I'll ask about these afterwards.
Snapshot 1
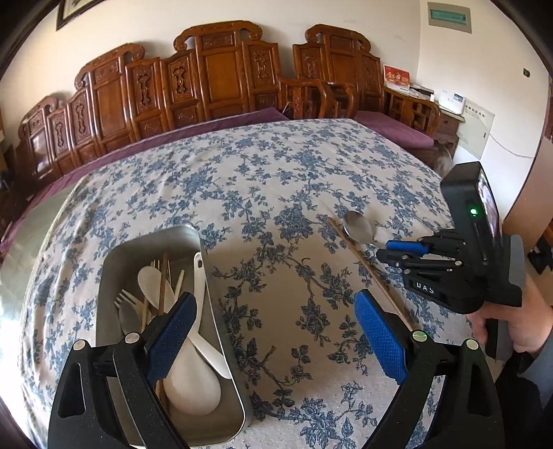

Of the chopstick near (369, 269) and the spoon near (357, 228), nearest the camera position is the chopstick.
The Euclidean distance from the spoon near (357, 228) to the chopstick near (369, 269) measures 6.4cm.
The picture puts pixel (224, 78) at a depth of 95.3cm.
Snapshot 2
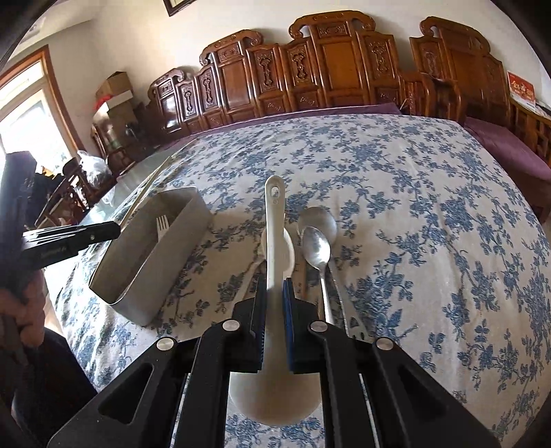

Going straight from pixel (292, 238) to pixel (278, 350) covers 15.9cm.
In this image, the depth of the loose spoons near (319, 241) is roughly 20.6cm.
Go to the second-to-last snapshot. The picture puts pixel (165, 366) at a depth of 7.0cm.
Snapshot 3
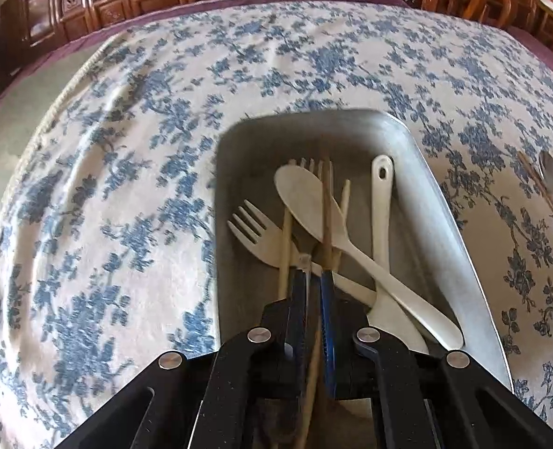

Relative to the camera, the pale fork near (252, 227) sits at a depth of 17.8cm.
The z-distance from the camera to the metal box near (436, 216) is 14.4cm.
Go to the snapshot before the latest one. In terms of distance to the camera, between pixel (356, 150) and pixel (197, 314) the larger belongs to pixel (356, 150).
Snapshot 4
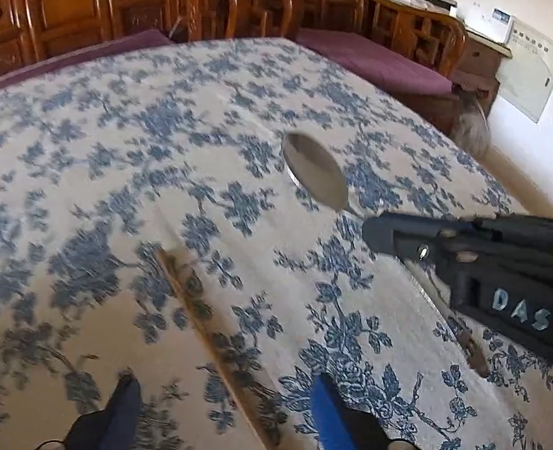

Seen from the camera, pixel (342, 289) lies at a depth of 21.1cm.
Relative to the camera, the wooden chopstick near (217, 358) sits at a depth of 16.5cm.
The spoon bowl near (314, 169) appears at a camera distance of 18.8cm.
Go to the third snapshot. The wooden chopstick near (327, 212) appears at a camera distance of 17.7cm.
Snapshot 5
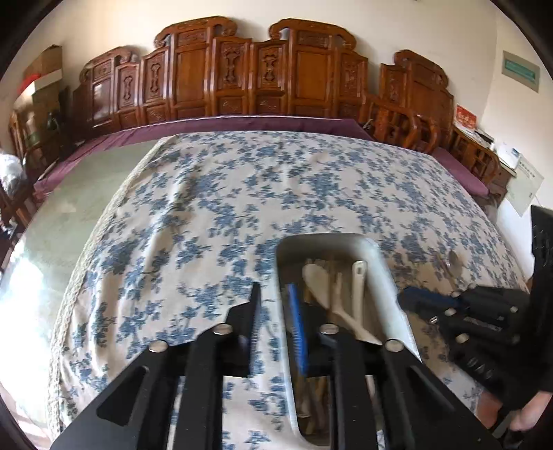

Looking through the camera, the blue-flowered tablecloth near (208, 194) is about 36.1cm away.
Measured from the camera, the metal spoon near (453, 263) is 27.5cm away.
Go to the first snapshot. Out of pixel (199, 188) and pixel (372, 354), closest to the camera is pixel (372, 354).
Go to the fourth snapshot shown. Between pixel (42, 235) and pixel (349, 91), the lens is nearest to pixel (42, 235).
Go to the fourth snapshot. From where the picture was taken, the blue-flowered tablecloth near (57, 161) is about 27.3cm away.
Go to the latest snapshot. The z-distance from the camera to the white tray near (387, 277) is 20.2cm.
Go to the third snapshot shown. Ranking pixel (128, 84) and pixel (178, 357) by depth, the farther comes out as pixel (128, 84).
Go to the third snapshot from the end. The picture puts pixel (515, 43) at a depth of 40.7cm.
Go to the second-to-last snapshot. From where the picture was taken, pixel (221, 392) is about 15.4cm away.
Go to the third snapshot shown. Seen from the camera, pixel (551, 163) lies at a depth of 19.4cm.
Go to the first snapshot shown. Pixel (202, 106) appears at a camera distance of 100.2cm.
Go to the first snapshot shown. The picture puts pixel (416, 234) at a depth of 27.3cm.
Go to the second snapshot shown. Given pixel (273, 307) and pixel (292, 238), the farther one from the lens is pixel (292, 238).
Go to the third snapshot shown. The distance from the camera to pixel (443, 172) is 21.1cm.
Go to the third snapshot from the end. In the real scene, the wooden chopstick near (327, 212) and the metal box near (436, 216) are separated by 6.7cm, point to point.
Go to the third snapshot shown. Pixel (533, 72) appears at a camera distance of 32.8cm.
